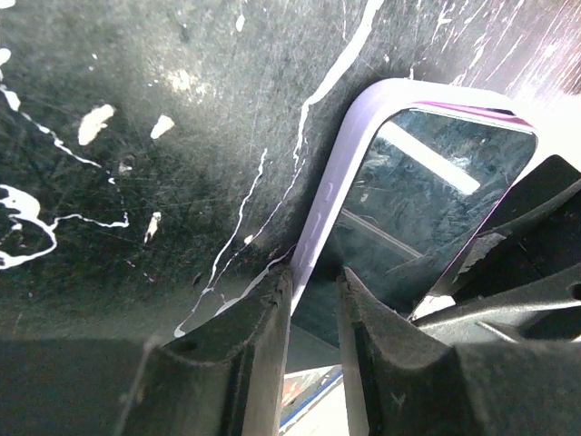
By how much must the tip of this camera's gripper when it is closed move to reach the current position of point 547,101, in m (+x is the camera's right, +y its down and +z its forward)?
(0.244, -0.134, 0.216)

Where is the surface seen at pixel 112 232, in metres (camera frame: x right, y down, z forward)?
(-0.034, 0.003, 0.078)

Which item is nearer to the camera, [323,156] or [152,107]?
[152,107]

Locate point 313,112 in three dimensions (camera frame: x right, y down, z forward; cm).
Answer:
(0.6, -2.7, 10.1)

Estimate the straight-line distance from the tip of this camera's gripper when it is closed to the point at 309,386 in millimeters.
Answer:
279

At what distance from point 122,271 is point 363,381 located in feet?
0.183

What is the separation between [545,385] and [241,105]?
7.0cm

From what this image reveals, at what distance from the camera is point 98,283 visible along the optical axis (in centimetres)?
8.4

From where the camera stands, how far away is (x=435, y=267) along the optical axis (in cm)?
16.6

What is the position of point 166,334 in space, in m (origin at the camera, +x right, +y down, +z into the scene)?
(-0.037, 0.035, 0.119)

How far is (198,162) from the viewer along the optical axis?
8.3 centimetres

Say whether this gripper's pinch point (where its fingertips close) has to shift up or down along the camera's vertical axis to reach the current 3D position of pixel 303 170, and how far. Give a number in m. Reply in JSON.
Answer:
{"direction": "up", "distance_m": 0.033}

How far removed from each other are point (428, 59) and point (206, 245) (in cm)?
9.3

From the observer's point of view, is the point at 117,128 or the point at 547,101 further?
the point at 547,101

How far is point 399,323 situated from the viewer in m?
0.086

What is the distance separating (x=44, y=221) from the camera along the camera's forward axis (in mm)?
66

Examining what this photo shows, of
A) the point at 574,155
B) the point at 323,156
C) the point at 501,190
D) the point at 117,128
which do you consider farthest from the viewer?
the point at 574,155

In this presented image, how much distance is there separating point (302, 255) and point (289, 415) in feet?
1.133

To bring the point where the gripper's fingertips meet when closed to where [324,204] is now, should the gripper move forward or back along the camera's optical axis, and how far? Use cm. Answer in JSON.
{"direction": "back", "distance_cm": 2.2}

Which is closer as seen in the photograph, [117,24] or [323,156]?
[117,24]

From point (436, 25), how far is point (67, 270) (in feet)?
0.387

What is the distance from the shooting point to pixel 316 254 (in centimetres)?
13.8

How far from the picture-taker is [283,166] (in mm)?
107

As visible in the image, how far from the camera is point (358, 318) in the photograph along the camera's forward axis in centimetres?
8.9

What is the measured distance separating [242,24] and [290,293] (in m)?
0.095

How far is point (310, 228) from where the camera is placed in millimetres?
136

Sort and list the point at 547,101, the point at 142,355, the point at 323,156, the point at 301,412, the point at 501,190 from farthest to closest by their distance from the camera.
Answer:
the point at 301,412
the point at 547,101
the point at 501,190
the point at 323,156
the point at 142,355
